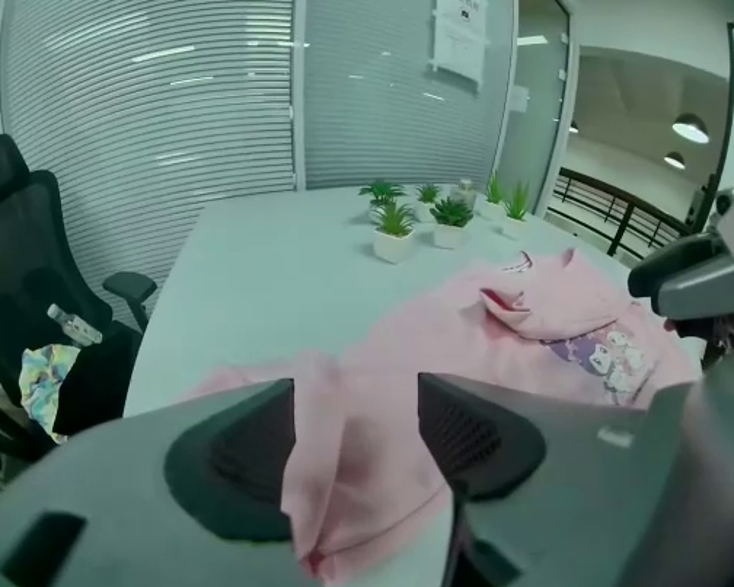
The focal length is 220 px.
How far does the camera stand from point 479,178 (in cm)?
108.8

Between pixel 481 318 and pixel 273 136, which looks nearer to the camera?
pixel 481 318

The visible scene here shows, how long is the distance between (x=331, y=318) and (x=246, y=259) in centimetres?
18.6

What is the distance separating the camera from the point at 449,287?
0.288 metres

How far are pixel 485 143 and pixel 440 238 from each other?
41.24 inches

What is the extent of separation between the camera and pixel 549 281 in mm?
321

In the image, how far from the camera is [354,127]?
0.660m

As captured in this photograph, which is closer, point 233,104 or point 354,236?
point 354,236

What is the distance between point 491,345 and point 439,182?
999 mm

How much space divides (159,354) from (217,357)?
0.228 feet

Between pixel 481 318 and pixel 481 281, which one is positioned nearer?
pixel 481 318

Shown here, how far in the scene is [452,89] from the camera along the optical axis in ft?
2.297

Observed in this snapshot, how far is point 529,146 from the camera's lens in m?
1.302

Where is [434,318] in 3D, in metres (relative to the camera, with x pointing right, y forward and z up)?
(0.075, 0.241, -0.028)

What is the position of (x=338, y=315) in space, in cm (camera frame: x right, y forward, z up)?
(-3.1, 24.2, -2.4)

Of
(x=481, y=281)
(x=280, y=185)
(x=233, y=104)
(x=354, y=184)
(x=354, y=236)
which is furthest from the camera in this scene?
(x=354, y=184)

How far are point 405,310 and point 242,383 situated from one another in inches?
7.07

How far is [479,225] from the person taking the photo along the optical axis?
20.02 inches

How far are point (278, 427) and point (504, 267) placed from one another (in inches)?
15.55

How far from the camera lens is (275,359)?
0.190m

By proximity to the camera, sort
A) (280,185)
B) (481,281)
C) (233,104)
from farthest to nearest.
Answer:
(280,185), (233,104), (481,281)

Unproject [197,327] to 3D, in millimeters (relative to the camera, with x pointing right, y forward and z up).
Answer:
(-186, 204, -41)

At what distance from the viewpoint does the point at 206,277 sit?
0.272 m
